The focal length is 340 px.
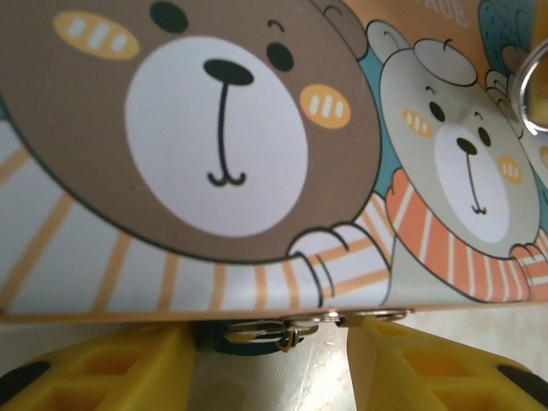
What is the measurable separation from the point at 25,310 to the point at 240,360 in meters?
0.076

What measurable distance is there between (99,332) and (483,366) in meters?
0.090

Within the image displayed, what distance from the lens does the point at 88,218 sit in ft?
0.147

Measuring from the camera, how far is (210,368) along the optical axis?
0.327 ft

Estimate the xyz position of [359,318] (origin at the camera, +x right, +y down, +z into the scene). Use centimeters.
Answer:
(2.3, 2.8, 8.5)

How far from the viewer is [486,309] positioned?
0.166m

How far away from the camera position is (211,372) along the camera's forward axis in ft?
0.326

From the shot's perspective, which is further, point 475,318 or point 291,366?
point 475,318

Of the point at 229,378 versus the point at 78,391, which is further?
the point at 229,378

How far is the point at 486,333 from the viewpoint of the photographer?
16.0 cm

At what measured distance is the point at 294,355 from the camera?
0.113 metres

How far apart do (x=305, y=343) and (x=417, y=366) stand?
4.9 cm

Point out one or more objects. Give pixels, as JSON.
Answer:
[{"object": "padlock", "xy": [244, 341]}, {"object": "silvery ring", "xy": [529, 94]}]

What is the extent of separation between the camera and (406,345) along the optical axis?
72 mm

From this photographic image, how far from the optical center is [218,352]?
0.101 meters

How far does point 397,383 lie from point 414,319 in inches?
3.59

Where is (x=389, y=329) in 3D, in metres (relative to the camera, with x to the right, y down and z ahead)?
(0.029, 0.029, 0.081)

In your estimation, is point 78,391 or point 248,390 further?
point 248,390
